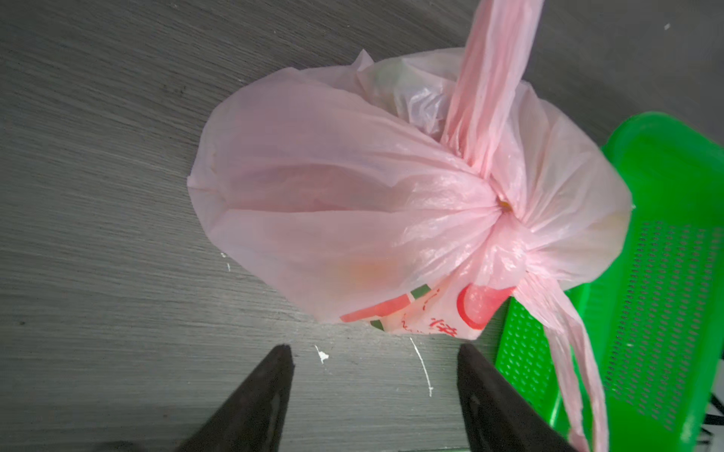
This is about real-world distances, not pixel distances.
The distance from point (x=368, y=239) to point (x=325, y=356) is 19.1 centimetres.
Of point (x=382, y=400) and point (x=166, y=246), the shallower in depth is point (x=166, y=246).
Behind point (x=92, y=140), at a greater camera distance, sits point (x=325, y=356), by 7.2 centimetres.
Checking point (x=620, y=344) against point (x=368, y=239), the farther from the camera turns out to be point (x=620, y=344).
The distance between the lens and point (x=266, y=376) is 7.5 centimetres.
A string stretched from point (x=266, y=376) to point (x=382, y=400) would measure 25.7 centimetres.
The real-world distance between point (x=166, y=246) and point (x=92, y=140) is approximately 8.5 centimetres.
